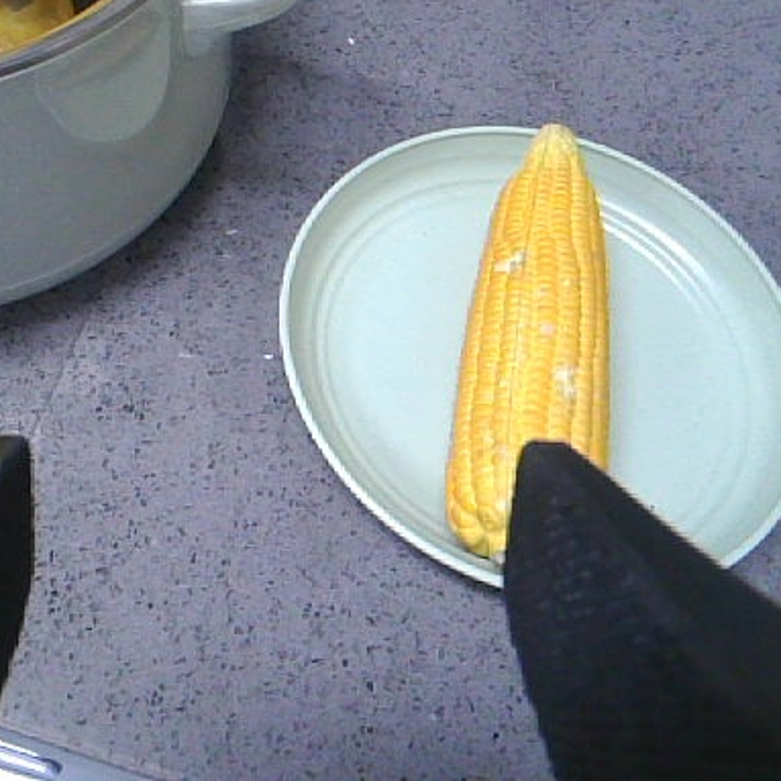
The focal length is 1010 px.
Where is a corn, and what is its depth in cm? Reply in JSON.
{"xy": [535, 357], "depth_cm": 34.4}
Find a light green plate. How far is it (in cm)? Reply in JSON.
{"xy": [712, 392], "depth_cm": 38.4}
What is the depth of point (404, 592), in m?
0.348
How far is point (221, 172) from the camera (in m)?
0.443
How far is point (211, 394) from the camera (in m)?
0.384
